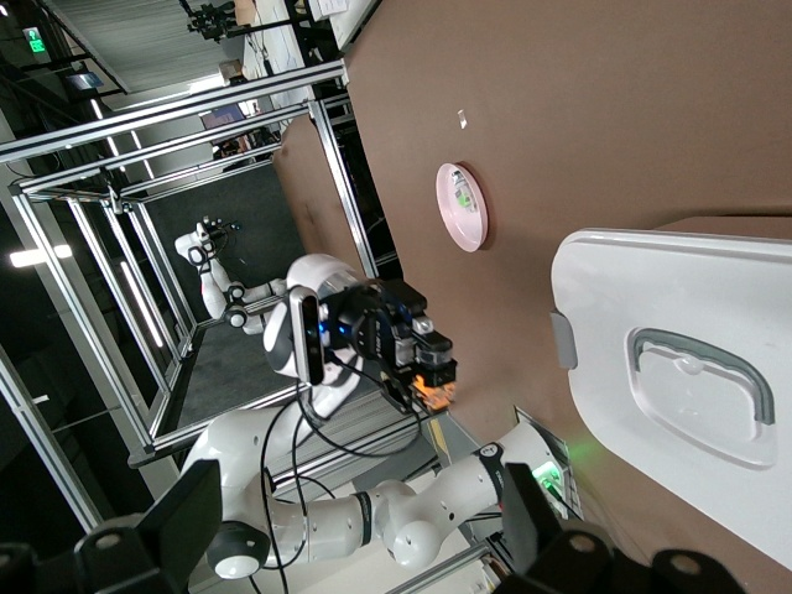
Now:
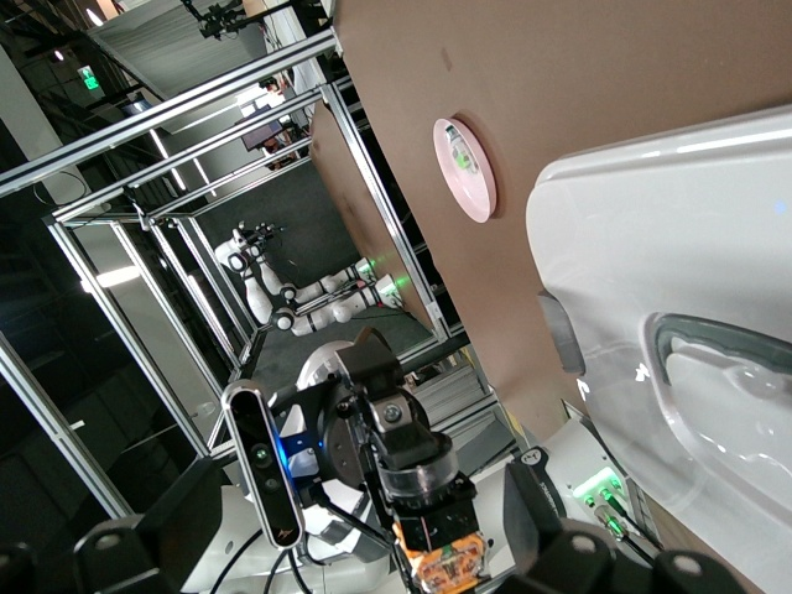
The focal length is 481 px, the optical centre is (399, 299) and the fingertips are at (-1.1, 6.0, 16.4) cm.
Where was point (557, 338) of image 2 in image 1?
[560, 343]
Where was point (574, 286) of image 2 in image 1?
[583, 308]
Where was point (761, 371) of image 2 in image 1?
[693, 360]
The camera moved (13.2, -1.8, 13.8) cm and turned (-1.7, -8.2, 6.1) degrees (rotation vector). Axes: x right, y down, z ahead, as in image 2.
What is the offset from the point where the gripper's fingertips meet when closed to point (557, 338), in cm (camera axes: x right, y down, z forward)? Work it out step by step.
Same point in image 1: (560, 343)
Lens distortion: small
With the camera's turn undone = (560, 343) rotated by (1.7, 8.2, -6.1) degrees = (644, 309)
Disparity in x = 644 - 557 = 87 px
Pixels from centre = 644 - 399 = 245 px
Depth = (focal length × move right - pixels from centre × move ahead) / disparity = (481 × 13.2 - 245 × 13.8) / 87 = (6349.2 - 3381) / 87 = 2968.2 / 87 = 34.1 cm
Right of the camera = (x - centre x) × depth / focal length = (557 - 399) × 34.1 / 481 = 11.2 cm
Down from the camera = (y - centre y) × depth / focal length = (338 - 299) × 34.1 / 481 = 2.8 cm
From the fingertips = (right, down, depth) - fingertips = (11.2, 2.8, 34.1) - (-1.1, 6.0, 16.4) = (12.3, -3.2, 17.7) cm
Between the fingers? no
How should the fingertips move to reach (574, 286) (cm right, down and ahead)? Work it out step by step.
Same point in image 1: (583, 308)
Lens distortion: small
With the camera's turn undone = (583, 308) rotated by (1.7, 8.2, -6.1) degrees = (666, 269)
Disparity in x = 666 - 574 = 92 px
Pixels from centre = 666 - 399 = 267 px
Depth = (focal length × move right - pixels from centre × move ahead) / disparity = (481 × 13.2 - 267 × 13.8) / 92 = (6349.2 - 3684.6) / 92 = 2664.6 / 92 = 29.0 cm
Right of the camera = (x - centre x) × depth / focal length = (574 - 399) × 29.0 / 481 = 10.6 cm
Down from the camera = (y - centre y) × depth / focal length = (286 - 299) × 29.0 / 481 = -0.8 cm
From the fingertips = (right, down, depth) - fingertips = (10.6, -0.8, 29.0) - (-1.1, 6.0, 16.4) = (11.7, -6.8, 12.6) cm
Between the fingers? no
